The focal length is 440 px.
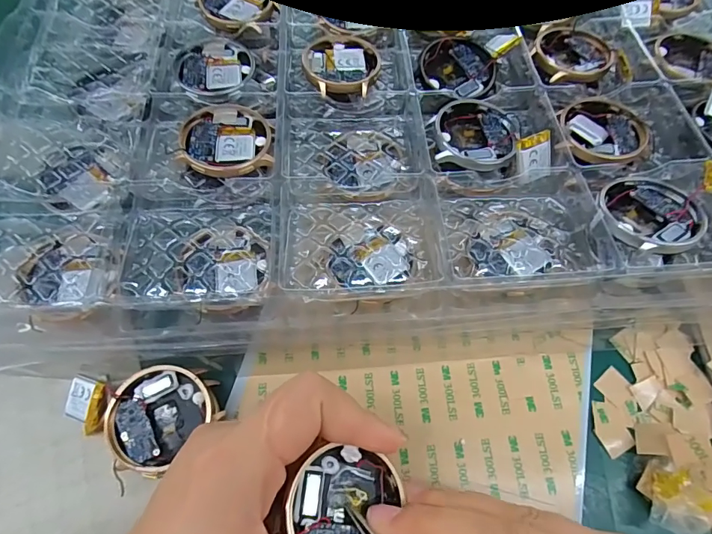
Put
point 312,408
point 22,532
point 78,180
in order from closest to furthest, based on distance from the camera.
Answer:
point 312,408 < point 22,532 < point 78,180

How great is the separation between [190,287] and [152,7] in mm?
204

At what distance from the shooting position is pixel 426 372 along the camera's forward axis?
221 millimetres

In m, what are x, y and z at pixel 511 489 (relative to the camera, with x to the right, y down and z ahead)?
(0.071, 0.101, 0.198)

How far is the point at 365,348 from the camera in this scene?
22.5 cm

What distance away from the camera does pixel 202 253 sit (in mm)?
194

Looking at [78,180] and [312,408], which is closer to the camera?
[312,408]

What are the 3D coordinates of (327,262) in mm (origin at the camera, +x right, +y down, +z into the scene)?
(-12, -2, 192)

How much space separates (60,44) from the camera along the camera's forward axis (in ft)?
0.843

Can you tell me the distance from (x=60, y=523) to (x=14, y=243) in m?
0.122

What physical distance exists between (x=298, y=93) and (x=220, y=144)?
0.060m

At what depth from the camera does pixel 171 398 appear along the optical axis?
0.204m

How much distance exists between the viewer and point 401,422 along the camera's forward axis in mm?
211

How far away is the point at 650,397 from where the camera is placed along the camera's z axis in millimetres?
215

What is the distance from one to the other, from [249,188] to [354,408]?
0.119m

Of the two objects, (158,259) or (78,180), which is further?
(78,180)

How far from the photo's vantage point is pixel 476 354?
0.225m

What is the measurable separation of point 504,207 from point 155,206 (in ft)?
0.550

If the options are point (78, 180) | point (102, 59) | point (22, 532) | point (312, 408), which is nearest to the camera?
point (312, 408)

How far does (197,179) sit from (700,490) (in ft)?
0.868

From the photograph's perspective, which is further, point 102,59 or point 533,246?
point 102,59

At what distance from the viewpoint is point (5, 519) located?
0.624 feet

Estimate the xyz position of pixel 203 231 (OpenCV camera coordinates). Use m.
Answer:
(-0.069, -0.016, 0.200)
